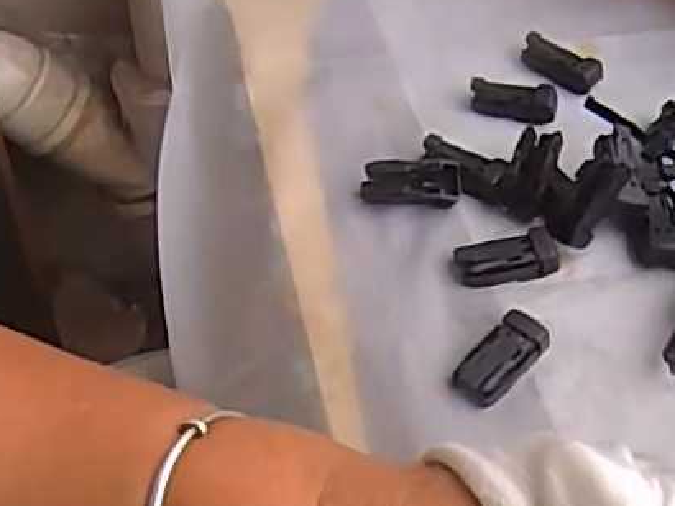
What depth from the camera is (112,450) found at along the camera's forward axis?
28.4 cm

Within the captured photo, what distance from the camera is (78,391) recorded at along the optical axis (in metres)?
0.296

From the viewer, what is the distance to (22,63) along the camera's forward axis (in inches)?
28.40

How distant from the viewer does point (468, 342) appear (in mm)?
400

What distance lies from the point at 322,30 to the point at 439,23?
7.0cm

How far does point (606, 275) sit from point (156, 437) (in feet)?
0.764

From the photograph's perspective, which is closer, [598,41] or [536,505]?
[536,505]

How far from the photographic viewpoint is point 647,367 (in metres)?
0.388

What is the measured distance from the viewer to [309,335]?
0.399 metres

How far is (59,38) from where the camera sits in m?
0.779

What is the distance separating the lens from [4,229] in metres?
0.793

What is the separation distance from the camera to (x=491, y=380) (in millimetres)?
377

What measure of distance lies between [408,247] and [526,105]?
120 mm

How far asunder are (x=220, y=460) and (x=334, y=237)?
0.610 feet

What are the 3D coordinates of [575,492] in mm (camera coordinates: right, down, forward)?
(61, 61, 231)

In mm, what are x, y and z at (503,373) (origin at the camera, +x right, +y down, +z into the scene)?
(69, 50, 379)

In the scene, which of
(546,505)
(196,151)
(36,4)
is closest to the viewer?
(546,505)

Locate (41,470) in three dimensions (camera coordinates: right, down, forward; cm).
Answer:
(-8.7, 6.5, 28.3)

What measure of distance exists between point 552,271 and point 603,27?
0.204 metres

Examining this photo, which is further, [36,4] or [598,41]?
[36,4]

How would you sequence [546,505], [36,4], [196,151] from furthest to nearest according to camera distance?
[36,4]
[196,151]
[546,505]

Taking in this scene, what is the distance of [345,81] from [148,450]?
290 mm

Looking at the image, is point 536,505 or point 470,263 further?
point 470,263
